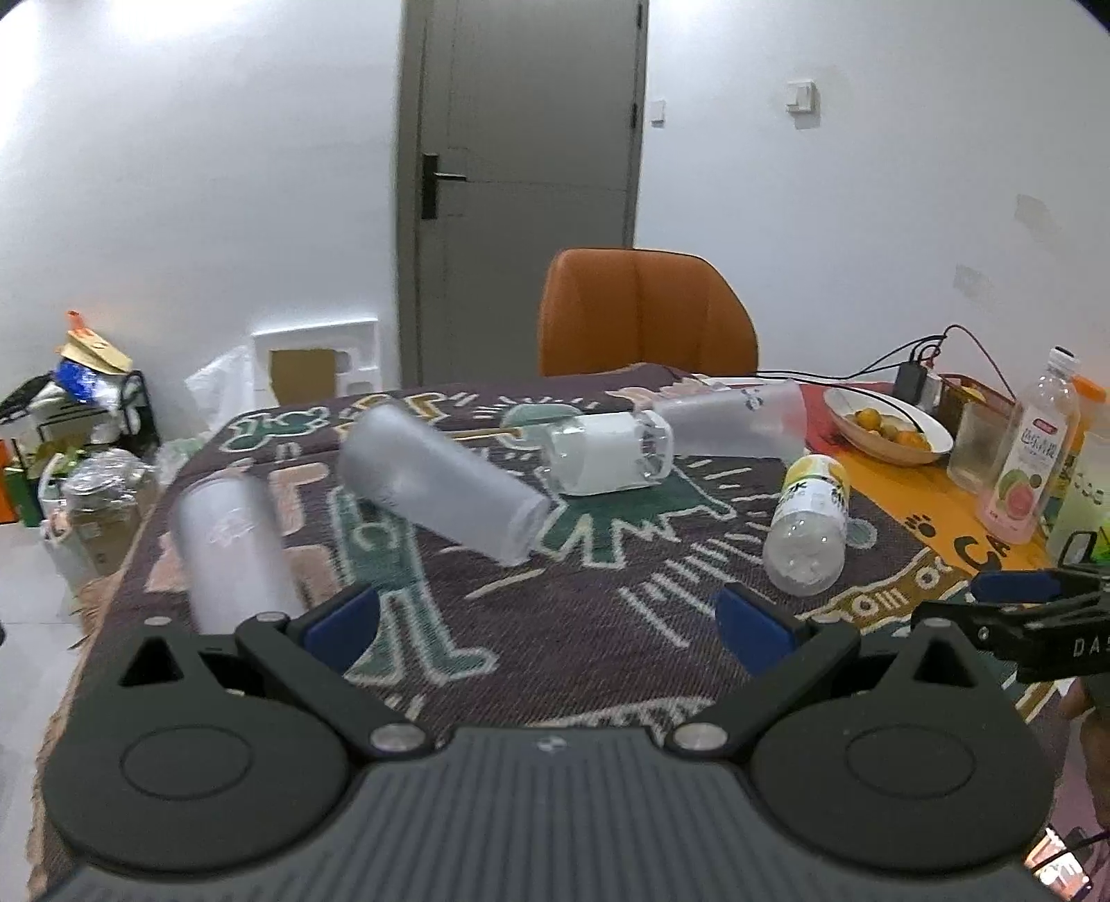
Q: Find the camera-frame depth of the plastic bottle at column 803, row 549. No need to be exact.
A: 32 cm
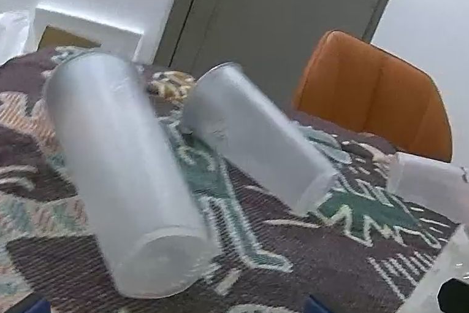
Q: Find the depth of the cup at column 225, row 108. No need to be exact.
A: 41 cm
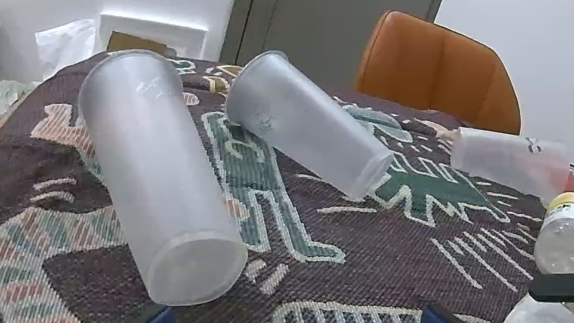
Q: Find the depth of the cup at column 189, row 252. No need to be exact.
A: 21 cm
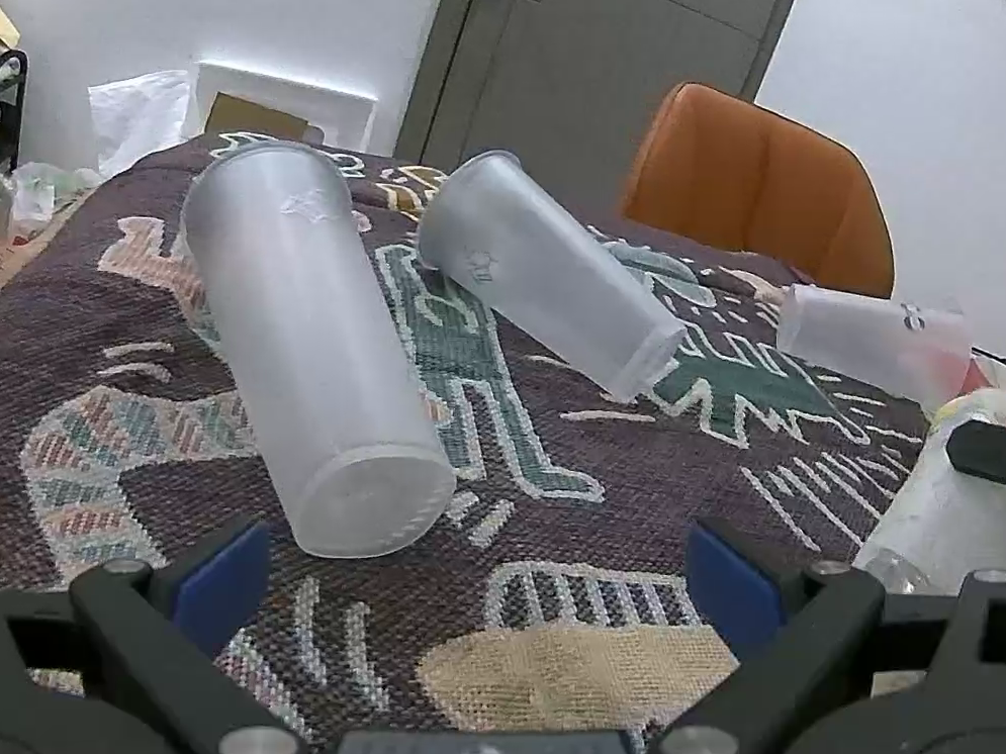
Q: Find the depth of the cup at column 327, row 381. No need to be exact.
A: 24 cm
